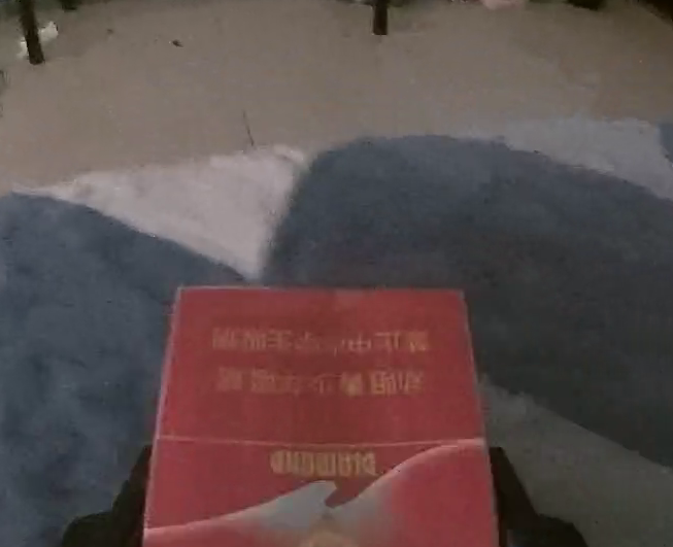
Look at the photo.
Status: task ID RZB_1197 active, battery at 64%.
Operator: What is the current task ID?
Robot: The current task ID is RZB_1197.
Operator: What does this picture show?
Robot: A red box with upside-down gold lettering is held between dark gripper fingers above a blue and whitish soft surface, with a plain floor and dark legs beyond.
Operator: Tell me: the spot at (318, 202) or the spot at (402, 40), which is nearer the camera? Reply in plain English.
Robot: the spot at (318, 202)
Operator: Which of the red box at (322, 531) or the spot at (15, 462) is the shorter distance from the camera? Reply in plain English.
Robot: The red box at (322, 531) is closer.
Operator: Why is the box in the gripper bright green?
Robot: The box in the gripper is red, not green.
